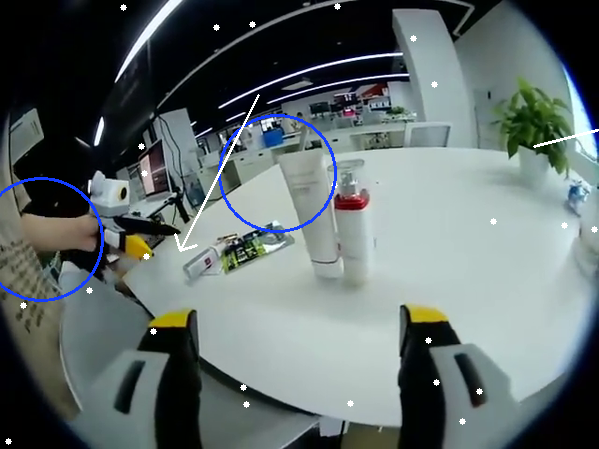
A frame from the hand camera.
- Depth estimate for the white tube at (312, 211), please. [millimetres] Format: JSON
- {"answer_mm": 244}
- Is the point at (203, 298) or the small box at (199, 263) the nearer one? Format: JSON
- {"answer": "point at (203, 298)"}
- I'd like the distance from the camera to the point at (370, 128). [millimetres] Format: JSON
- {"answer_mm": 2436}
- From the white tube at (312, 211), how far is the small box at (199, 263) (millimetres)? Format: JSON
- {"answer_mm": 283}
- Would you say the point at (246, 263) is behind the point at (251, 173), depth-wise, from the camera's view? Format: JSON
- {"answer": false}
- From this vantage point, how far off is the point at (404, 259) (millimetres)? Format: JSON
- {"answer_mm": 277}
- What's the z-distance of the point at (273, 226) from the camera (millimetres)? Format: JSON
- {"answer_mm": 492}
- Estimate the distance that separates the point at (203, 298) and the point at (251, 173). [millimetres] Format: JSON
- {"answer_mm": 2914}
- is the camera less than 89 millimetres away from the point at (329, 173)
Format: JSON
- {"answer": false}
